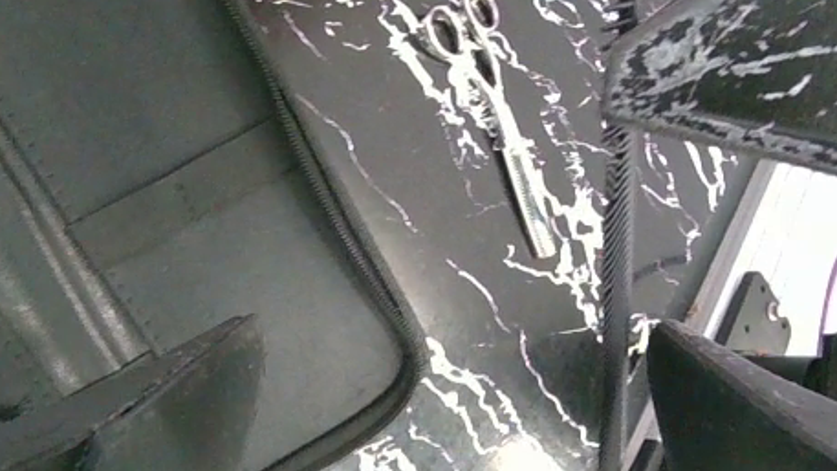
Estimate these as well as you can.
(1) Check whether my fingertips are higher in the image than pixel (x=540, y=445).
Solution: yes
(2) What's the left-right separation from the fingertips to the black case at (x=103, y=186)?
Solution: 12.1 cm to the left
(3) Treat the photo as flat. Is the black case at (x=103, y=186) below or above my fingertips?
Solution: above
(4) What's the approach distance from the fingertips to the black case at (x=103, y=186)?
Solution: approximately 9.0 cm
